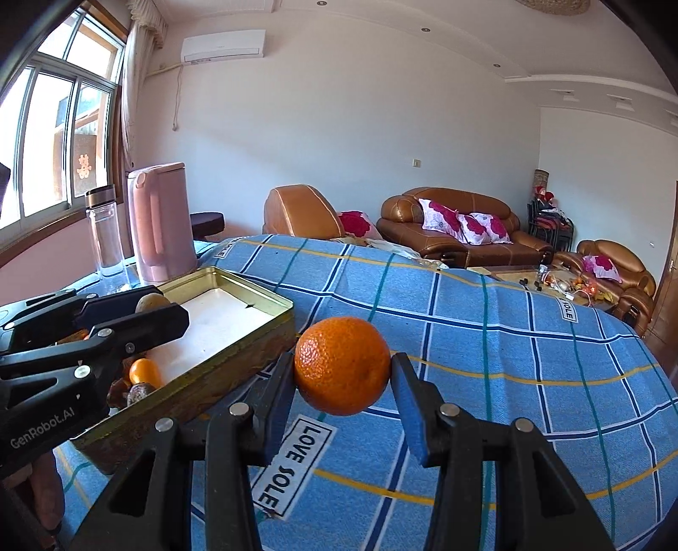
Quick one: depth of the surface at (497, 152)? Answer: 2.78 m
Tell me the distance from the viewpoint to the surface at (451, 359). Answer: 0.29 m
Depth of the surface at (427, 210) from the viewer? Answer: 2.33 m
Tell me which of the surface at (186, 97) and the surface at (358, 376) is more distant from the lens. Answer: the surface at (186, 97)
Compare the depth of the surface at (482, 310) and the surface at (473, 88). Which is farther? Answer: the surface at (473, 88)
